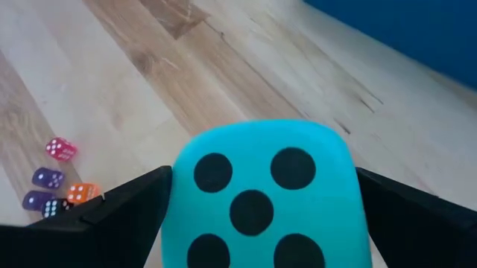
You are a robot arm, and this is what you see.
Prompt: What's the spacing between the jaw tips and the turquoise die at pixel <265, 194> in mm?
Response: about 15mm

